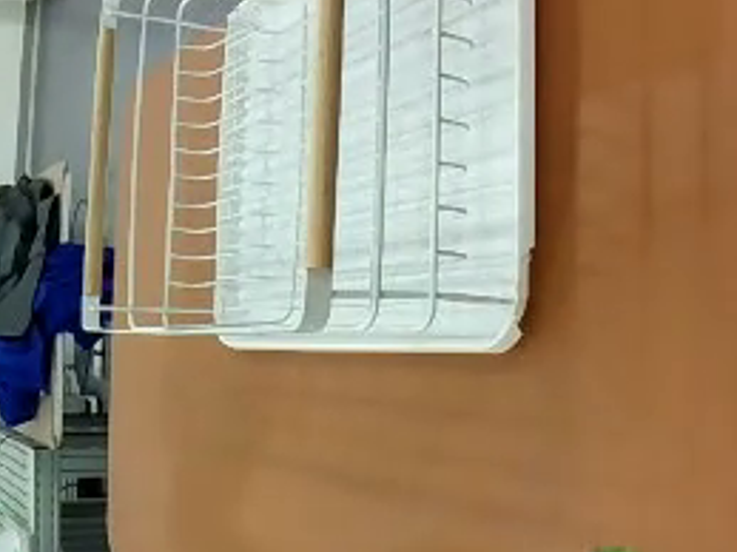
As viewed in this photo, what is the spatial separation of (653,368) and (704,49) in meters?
0.156

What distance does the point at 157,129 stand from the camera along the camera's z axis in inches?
45.70

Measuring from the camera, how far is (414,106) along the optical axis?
672 mm

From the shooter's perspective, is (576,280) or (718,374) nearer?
(718,374)

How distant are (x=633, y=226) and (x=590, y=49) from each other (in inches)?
4.08

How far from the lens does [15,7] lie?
5426 mm

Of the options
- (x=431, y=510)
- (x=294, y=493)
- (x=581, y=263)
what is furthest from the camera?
(x=294, y=493)

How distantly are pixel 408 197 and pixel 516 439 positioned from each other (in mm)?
186

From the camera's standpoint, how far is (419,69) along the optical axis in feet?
2.215

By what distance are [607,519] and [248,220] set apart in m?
0.493

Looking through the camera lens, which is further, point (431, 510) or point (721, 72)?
point (431, 510)

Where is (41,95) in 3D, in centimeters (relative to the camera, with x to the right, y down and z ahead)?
(-178.6, -100.8, 541.5)

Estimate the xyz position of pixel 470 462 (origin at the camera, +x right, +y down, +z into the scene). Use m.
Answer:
(0.062, 0.111, 0.610)

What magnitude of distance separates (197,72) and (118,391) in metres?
0.409

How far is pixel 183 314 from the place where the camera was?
1030 millimetres

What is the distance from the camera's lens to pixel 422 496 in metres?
0.649

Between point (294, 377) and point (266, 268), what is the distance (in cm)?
10.4

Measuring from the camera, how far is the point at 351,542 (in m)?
0.724

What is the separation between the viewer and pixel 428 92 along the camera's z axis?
0.663m

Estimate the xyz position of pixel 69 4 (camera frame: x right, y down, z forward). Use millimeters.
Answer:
(-1546, -1437, 5115)

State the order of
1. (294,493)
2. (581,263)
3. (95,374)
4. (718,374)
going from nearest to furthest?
(718,374) < (581,263) < (294,493) < (95,374)

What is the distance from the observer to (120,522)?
46.60 inches
